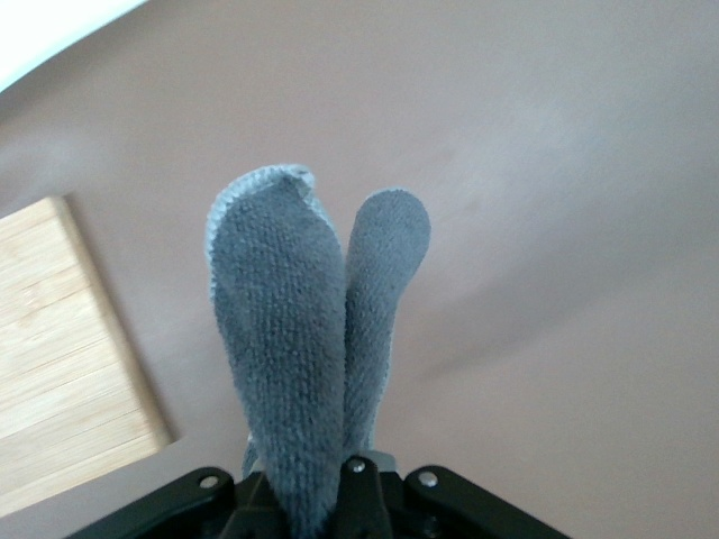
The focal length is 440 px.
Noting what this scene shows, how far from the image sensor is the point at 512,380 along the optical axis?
0.359m

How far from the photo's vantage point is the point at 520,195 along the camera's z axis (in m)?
0.351

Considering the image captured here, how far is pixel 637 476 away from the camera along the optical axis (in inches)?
13.95

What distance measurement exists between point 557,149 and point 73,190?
1.358ft

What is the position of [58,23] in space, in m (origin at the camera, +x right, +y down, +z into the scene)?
(-0.262, -0.215, 0.373)

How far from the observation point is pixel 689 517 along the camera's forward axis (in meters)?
0.353

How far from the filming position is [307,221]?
0.119 metres

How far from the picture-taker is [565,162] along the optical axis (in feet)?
1.138

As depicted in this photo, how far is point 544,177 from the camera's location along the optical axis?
34.9 cm

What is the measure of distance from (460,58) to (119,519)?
14.39 inches

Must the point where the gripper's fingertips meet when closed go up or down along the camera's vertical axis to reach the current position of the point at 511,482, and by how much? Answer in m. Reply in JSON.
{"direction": "down", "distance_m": 0.118}

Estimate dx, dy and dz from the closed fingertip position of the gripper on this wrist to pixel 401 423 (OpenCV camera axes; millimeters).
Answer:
(44, 70, 204)

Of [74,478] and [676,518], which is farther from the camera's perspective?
[74,478]

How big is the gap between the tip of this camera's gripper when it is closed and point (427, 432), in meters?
0.227

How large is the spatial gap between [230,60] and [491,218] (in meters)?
0.255

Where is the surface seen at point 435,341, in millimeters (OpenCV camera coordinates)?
(61, 59, 362)

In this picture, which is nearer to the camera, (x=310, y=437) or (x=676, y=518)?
(x=310, y=437)

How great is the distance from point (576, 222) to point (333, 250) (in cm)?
29.2

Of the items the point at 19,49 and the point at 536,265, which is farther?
the point at 19,49

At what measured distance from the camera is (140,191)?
0.376m

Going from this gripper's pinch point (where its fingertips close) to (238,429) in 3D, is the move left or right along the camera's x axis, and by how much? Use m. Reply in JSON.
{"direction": "left", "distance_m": 0.097}

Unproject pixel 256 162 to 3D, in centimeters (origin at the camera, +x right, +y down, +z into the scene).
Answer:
(-8.9, -9.2, 36.6)

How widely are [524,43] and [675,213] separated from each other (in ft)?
0.597

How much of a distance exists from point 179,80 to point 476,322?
325mm

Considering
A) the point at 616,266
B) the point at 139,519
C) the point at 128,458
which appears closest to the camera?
the point at 139,519

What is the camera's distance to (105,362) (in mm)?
370

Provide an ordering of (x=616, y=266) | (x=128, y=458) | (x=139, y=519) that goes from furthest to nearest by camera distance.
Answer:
(x=128, y=458)
(x=616, y=266)
(x=139, y=519)
